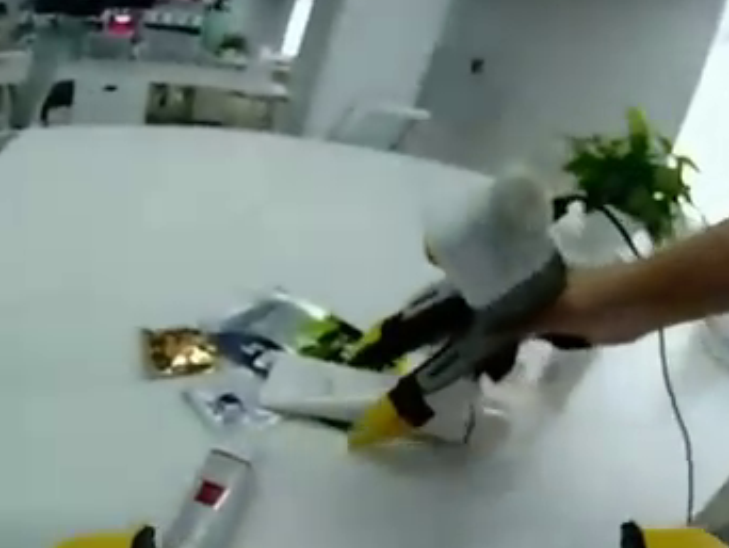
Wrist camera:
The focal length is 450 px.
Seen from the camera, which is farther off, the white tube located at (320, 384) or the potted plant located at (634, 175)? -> potted plant
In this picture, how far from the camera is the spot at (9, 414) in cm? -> 23
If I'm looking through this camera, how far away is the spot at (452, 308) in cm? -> 32
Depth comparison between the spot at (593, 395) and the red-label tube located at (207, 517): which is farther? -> spot at (593, 395)
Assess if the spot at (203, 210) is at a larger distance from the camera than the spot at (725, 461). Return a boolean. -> true
